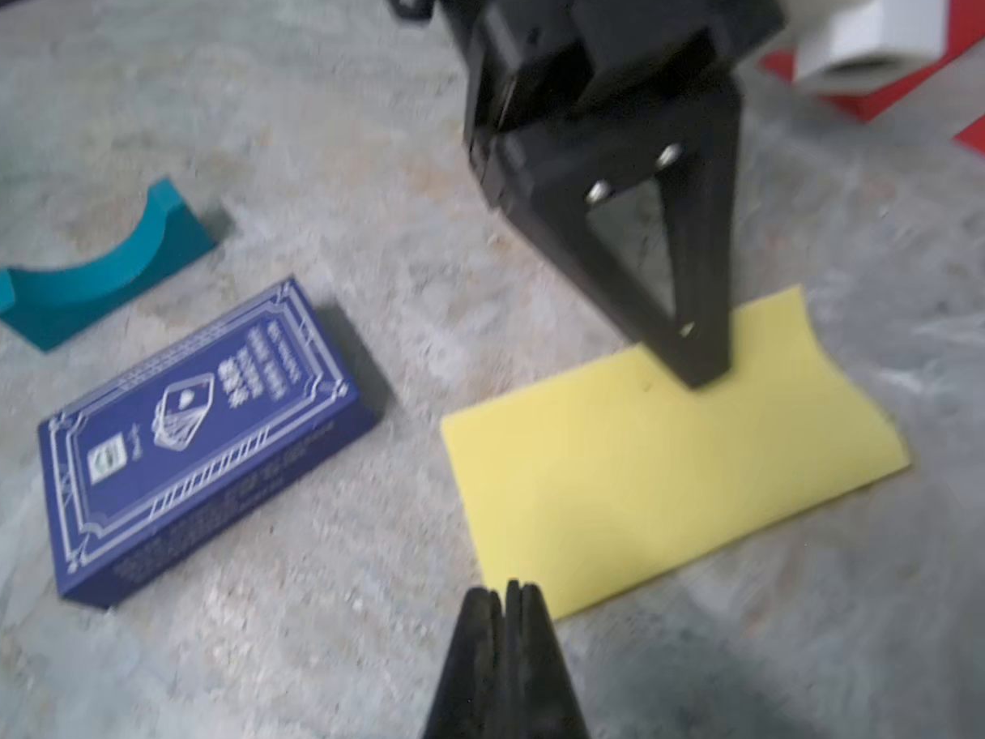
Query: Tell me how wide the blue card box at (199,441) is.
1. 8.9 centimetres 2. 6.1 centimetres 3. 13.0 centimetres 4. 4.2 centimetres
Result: 2
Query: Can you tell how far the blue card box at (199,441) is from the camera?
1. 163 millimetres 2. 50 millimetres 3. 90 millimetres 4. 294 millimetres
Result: 1
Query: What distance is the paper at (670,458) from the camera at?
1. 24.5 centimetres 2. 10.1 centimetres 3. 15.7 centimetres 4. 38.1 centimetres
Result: 3
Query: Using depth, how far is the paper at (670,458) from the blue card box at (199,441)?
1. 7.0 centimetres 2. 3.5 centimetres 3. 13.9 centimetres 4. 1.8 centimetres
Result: 3
